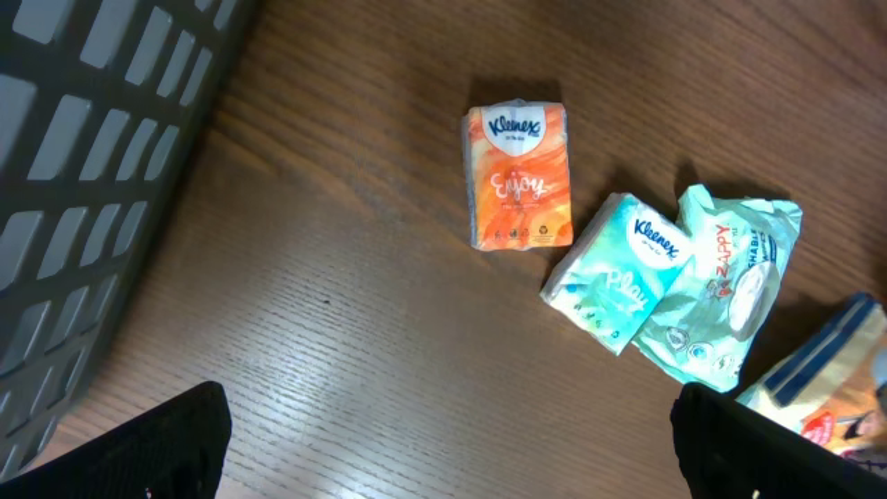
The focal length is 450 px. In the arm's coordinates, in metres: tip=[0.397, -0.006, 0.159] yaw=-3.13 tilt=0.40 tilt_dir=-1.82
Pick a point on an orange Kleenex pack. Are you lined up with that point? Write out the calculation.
Orange Kleenex pack: at (516, 130)
Going straight down, the gripper lands at: (413, 289)
Gap right in the picture ≈ 0.050 m
Gap up in the picture ≈ 0.086 m
Picture right, in the arm's axes = (cos(yaw), sin(yaw)) = (cos(-3.13), sin(-3.13)) = (-1.000, -0.012)
Picture up, in the arm's axes = (-sin(yaw), cos(yaw)) = (0.012, -1.000)
Move = gap right * picture right + gap up * picture up = 0.050 * (-1.000, -0.012) + 0.086 * (0.012, -1.000) = (-0.049, -0.087) m
Goal = tip + move = (0.397, -0.006) + (-0.049, -0.087) = (0.348, -0.093) m
Length of the move = sqrt((-0.049)^2 + (-0.087)^2) = 0.100 m
Lined up (within 0.02 m)? 0.100 >= 0.02, so no
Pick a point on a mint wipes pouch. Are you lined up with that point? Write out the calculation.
Mint wipes pouch: at (700, 327)
Going straight down, the gripper lands at: (413, 289)
Gap right in the picture ≈ 0.157 m
Gap up in the picture ≈ -0.018 m
Picture right, in the arm's axes = (cos(yaw), sin(yaw)) = (cos(-3.13), sin(-3.13)) = (-1.000, -0.012)
Picture up, in the arm's axes = (-sin(yaw), cos(yaw)) = (0.012, -1.000)
Move = gap right * picture right + gap up * picture up = 0.157 * (-1.000, -0.012) + (-0.018) * (0.012, -1.000) = (-0.157, 0.016) m
Goal = tip + move = (0.397, -0.006) + (-0.157, 0.016) = (0.240, 0.010) m
Length of the move = sqrt((-0.157)^2 + 0.016^2) = 0.158 m
Lined up (within 0.02 m)? 0.158 >= 0.02, so no
